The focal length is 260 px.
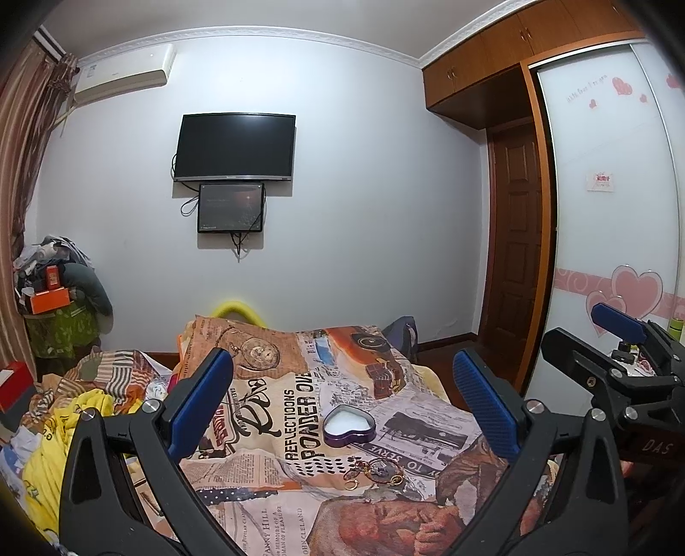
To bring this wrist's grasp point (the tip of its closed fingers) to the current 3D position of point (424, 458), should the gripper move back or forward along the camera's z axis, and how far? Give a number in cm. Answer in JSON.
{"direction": "forward", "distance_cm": 22.4}

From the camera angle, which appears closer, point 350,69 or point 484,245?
point 350,69

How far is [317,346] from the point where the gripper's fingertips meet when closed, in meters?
0.904

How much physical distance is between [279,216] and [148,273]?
939 millimetres

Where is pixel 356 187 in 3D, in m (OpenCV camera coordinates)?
(0.090, -0.602, 1.718)

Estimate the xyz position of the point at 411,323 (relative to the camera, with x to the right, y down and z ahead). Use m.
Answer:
(0.470, 0.326, 1.745)

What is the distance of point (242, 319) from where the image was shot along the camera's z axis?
5.109 feet

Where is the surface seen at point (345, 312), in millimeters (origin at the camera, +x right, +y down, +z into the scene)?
(15, 257, 1826)

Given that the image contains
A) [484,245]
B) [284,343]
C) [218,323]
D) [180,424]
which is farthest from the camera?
[484,245]

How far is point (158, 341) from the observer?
1398 mm

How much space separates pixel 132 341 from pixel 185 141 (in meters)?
1.355

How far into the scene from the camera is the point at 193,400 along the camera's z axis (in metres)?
0.074

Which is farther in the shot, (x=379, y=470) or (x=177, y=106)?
(x=177, y=106)

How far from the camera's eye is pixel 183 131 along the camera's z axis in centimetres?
120.6

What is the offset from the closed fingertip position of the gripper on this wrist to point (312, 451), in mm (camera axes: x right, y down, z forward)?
(-55, 284, 265)

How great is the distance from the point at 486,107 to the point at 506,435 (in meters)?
2.287

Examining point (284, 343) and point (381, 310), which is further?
point (381, 310)

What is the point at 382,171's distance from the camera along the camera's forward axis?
1.764m

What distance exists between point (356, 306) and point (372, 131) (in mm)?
1272

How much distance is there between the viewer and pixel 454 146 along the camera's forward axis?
1957mm

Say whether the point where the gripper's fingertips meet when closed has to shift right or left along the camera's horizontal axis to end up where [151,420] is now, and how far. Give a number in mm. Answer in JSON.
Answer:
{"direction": "left", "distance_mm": 59}

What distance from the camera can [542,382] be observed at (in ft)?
3.298

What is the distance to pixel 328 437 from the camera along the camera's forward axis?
1.372 ft

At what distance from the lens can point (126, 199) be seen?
1.197 meters

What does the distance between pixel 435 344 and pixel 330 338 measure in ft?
4.918

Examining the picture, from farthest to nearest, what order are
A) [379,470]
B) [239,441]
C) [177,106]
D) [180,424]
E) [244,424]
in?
[177,106] > [244,424] > [239,441] > [379,470] > [180,424]

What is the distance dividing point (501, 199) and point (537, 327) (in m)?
1.342
